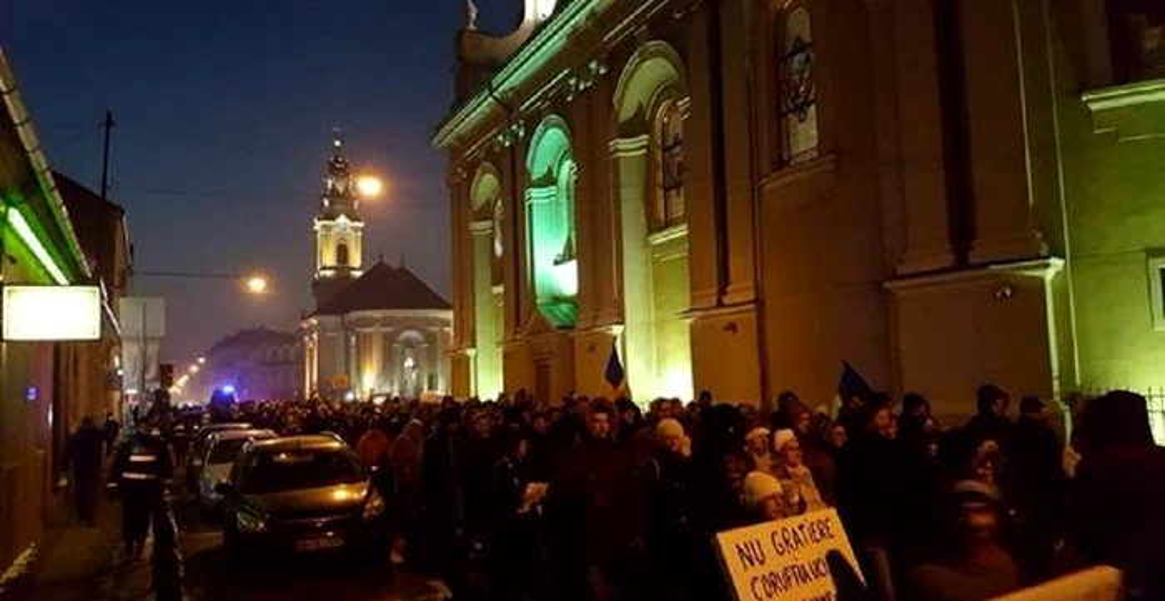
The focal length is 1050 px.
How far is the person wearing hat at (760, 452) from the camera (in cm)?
697.7
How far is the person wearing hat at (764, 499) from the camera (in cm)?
535.0
